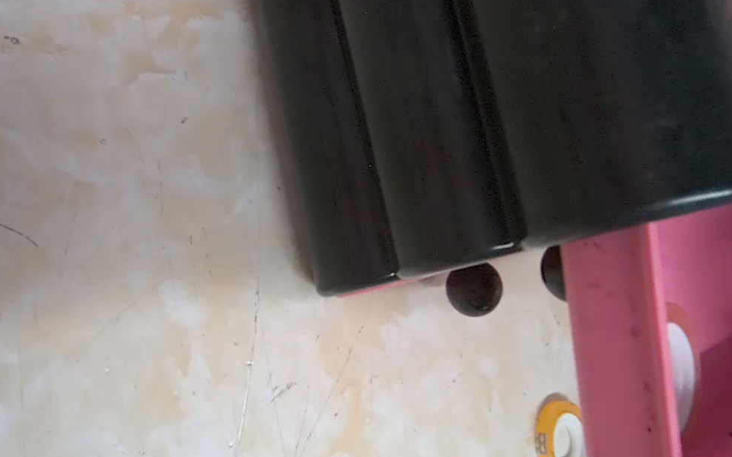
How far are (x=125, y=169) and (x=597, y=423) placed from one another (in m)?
0.202

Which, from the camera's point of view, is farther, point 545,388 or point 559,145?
point 545,388

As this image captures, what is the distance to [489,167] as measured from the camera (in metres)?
0.179

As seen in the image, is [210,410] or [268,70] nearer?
[210,410]

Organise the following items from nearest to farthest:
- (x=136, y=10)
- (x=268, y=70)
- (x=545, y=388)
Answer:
(x=136, y=10) < (x=268, y=70) < (x=545, y=388)

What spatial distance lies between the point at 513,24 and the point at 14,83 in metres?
0.191

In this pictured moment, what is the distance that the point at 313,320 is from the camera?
0.860 ft

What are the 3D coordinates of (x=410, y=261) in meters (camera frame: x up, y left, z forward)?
(-0.012, -0.016, 0.199)

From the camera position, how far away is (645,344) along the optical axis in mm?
151

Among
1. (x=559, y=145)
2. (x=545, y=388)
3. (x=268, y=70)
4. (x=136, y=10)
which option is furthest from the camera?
(x=545, y=388)

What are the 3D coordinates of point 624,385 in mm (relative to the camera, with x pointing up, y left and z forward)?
(-43, -72, 156)

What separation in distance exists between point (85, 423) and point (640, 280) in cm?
19.7

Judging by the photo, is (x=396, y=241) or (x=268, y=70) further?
(x=268, y=70)

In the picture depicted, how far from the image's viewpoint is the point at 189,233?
22.8cm

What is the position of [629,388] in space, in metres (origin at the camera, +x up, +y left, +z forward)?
(-0.043, -0.073, 0.155)

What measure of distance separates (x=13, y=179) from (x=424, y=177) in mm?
162

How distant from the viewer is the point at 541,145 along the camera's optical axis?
0.511 ft

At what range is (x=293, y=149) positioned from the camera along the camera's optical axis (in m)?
0.251

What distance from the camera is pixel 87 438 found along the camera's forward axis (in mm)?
181

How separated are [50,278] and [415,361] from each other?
201mm

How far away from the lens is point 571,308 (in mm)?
167

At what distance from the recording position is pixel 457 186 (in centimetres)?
18.4

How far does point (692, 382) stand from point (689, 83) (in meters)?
0.125
